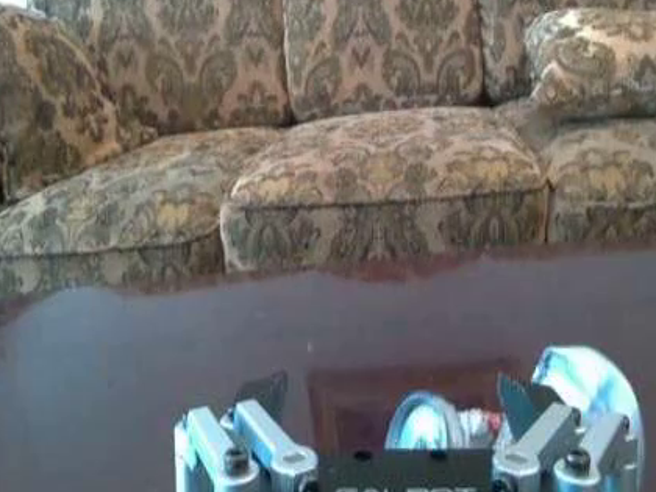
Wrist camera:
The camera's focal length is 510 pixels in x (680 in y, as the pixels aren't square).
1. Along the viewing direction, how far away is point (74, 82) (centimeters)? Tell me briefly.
The camera sees point (74, 82) at a depth of 122.3 cm.
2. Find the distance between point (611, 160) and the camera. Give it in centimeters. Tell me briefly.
Point (611, 160) is at a depth of 81.1 cm.
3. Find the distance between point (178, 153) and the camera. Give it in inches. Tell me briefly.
The camera is separated from point (178, 153) by 46.8 in.
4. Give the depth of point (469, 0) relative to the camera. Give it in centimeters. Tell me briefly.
The distance from the camera to point (469, 0) is 130.1 cm.
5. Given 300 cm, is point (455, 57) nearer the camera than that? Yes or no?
yes
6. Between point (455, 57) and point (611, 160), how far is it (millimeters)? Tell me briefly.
Straight-line distance, point (611, 160) to point (455, 57): 580 mm.
